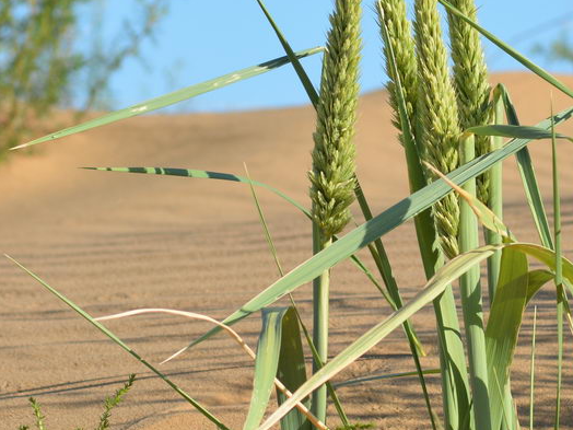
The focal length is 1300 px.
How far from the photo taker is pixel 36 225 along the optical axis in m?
6.90

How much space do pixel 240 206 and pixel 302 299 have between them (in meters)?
3.36

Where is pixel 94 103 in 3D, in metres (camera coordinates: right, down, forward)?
(-1.36, -0.80, 9.33)

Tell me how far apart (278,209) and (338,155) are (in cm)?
479

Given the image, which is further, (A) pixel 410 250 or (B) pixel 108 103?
(B) pixel 108 103

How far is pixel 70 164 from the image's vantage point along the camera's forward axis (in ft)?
29.7

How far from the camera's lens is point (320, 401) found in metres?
1.99

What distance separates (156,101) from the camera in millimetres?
1676

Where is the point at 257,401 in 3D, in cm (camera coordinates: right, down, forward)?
(-3, 20, 140)

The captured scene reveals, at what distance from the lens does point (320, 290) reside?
190 cm

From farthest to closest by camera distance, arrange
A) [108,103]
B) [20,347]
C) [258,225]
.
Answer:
[108,103] > [258,225] > [20,347]

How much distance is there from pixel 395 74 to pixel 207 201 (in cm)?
555

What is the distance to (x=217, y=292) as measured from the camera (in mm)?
4088

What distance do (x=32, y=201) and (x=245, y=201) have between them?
1.68m

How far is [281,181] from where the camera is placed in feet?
24.8

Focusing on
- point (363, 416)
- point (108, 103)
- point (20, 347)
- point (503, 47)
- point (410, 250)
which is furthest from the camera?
point (108, 103)

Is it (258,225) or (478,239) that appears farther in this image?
(258,225)

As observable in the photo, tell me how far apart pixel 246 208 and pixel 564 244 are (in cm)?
285

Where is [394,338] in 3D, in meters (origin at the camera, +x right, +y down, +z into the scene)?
(0.26, 0.30, 3.12)

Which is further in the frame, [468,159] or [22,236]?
[22,236]

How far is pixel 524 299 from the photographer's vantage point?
175 centimetres

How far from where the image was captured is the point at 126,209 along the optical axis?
280 inches

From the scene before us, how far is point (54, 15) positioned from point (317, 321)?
7.07m
